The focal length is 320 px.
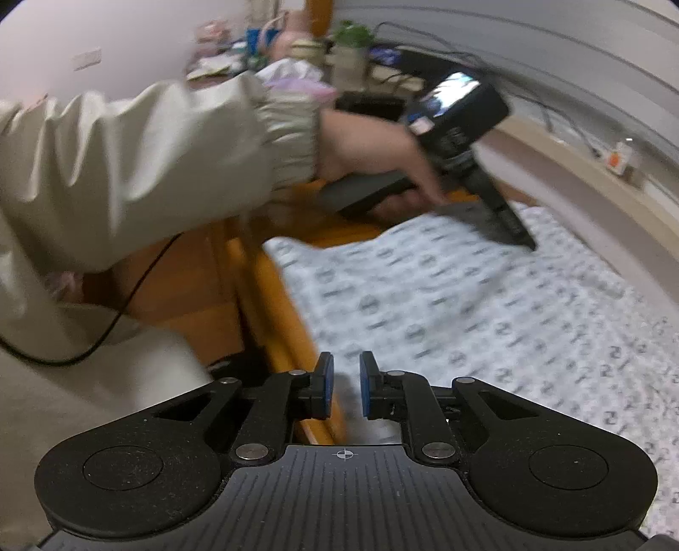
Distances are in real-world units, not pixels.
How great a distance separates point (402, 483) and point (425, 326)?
0.559 ft

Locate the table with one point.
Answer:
(272, 293)

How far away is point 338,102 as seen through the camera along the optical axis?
57.2 cm

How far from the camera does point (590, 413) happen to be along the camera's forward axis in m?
0.166

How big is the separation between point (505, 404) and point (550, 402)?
0.476 feet

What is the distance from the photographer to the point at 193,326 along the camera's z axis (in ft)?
3.661

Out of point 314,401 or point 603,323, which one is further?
point 603,323

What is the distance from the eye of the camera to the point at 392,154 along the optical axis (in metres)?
0.265

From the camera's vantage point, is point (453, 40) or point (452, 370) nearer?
point (452, 370)

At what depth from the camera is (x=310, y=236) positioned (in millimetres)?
297

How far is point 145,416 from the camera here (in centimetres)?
6.2

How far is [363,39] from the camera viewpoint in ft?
1.988

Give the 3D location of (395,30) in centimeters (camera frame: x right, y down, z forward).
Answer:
(13.4, -68.3, 63.8)

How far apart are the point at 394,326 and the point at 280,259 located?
0.101 m

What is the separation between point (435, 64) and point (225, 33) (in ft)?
4.342

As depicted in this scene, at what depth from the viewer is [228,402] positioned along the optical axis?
0.253 feet

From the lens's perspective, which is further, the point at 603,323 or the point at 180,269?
the point at 180,269

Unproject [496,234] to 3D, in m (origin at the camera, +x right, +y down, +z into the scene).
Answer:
(0.155, -0.053, 0.297)
